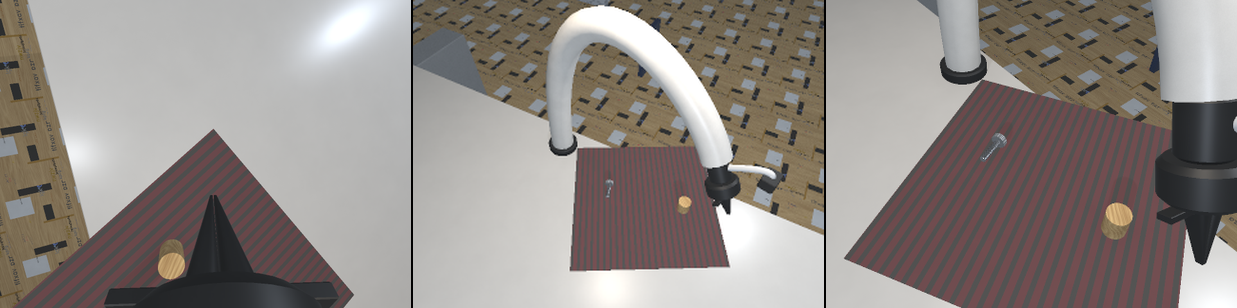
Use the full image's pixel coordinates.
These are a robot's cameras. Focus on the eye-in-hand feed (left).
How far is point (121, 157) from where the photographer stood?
0.819 feet

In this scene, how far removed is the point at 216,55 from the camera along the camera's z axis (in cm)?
27.2

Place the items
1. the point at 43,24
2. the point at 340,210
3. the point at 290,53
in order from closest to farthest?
the point at 43,24
the point at 290,53
the point at 340,210

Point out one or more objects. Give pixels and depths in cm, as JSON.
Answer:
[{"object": "cylinder", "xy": [171, 259], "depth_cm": 22.9}]

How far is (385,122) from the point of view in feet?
1.098

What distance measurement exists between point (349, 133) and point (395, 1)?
266 mm

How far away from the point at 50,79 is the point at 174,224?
258 mm

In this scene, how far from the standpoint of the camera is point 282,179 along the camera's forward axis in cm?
29.7

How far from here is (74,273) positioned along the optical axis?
241 millimetres

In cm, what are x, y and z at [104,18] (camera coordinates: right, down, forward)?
(-13.7, -18.5, 24.2)

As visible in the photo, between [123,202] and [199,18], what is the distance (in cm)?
29.2

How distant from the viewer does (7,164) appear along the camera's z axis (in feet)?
2.891

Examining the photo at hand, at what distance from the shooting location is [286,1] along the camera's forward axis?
0.292 metres

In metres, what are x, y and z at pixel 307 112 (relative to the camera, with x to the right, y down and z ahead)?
(0.173, -0.072, 0.303)

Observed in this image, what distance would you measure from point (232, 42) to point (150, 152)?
0.211 metres

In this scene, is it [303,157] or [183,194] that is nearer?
[183,194]

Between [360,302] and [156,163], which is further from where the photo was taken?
[360,302]

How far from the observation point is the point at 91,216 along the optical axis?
9.61 inches
